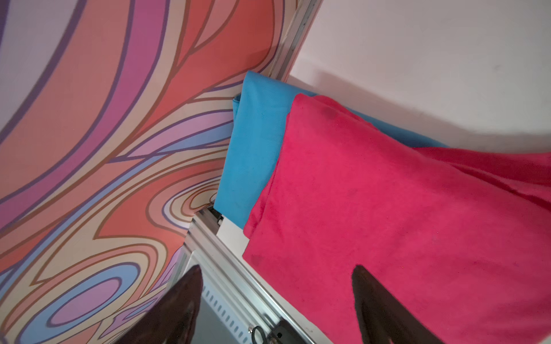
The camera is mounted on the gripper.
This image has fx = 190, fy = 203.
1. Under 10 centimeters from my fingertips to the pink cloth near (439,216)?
no
